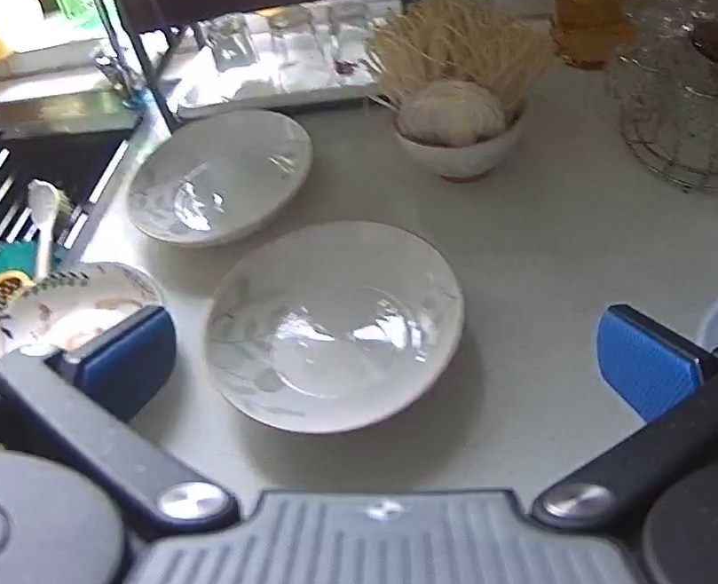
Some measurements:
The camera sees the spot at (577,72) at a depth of 638 mm.
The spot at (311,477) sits 424 mm from the camera.
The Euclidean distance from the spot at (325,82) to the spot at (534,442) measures 451 mm.
